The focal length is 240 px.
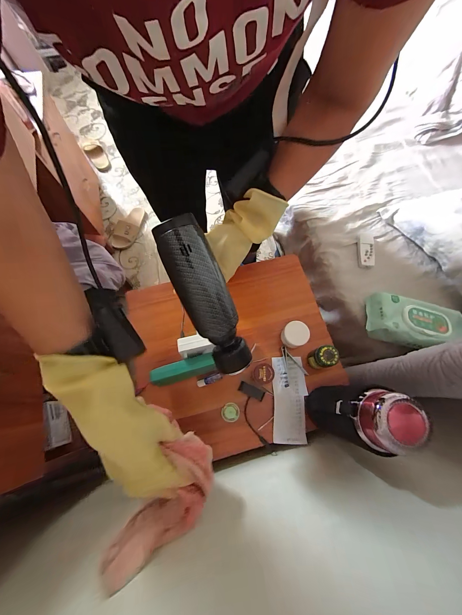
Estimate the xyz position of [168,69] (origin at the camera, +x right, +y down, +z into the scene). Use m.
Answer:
(-0.050, -0.191, 0.192)

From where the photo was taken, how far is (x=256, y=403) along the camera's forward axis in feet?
1.632

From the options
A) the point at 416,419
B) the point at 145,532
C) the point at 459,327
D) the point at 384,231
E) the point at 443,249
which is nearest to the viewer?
the point at 416,419

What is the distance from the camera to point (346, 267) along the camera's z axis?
63.9 cm

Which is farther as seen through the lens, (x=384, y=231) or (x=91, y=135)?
(x=91, y=135)

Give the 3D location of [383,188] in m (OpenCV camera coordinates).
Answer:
(0.473, -0.370, 0.746)

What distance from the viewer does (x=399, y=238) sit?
681 millimetres

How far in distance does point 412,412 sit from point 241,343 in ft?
0.738

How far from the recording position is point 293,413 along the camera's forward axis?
489 mm

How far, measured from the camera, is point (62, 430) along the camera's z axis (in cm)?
52.8

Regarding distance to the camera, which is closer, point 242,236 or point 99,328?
point 99,328

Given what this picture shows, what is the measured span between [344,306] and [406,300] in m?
0.130

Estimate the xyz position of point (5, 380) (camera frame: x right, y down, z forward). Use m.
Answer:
(-0.345, 0.111, 0.367)

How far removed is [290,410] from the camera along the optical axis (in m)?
0.491

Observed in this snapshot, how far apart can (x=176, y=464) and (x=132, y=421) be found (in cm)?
8.3

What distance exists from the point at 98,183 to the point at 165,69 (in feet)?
4.581

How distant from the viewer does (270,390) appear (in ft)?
1.654

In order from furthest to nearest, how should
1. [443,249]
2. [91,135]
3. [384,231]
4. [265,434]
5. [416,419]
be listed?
[91,135] > [384,231] > [443,249] > [265,434] > [416,419]

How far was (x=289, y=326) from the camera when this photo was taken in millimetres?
511

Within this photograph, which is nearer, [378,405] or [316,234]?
[378,405]

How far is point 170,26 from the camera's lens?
6.19 inches

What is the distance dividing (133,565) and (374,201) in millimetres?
937

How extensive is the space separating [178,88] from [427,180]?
34.34 inches
